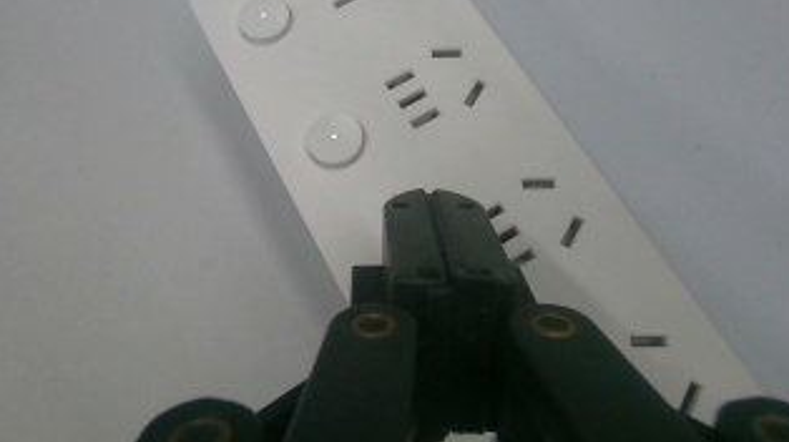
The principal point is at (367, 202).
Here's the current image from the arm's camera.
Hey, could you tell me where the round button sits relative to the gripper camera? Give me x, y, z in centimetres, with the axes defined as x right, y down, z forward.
(-0.8, -1.6, 13.3)

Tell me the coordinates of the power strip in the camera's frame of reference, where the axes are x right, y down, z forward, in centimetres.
(1.8, -2.6, 13.5)

